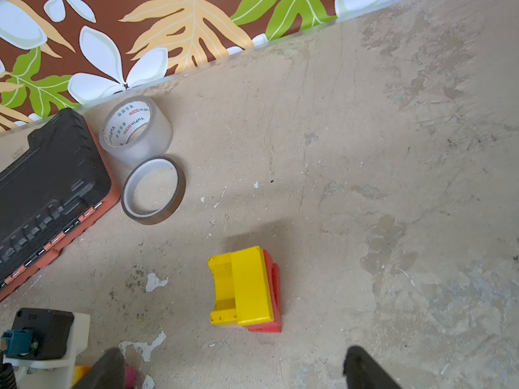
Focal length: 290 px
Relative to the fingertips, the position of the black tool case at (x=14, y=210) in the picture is higher.
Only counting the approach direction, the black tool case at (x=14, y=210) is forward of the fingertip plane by 29.2 cm.
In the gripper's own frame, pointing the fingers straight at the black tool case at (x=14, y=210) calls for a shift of 29.6 cm to the left and 10.5 cm down.
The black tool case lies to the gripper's left.
